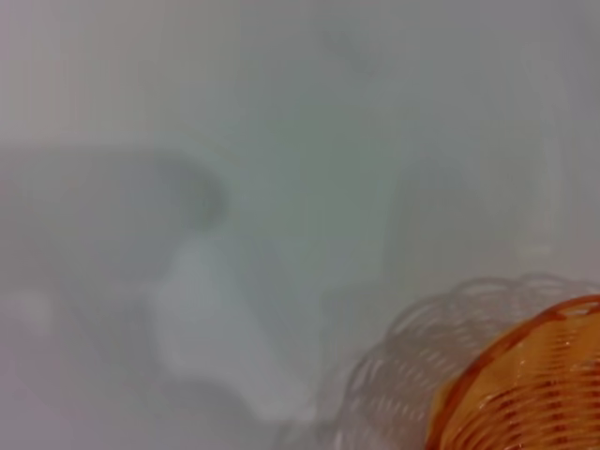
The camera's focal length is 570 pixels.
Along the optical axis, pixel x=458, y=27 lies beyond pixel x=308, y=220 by 3.7 centimeters.
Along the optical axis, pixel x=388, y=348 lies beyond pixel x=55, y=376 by 3.3 centimeters.
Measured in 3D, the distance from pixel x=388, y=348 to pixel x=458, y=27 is 15.1 centimeters.
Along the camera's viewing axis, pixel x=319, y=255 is 22.7 centimeters out.
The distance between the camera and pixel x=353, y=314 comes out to 22.6 centimeters.
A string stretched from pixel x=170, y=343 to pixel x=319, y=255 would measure 6.6 centimeters.
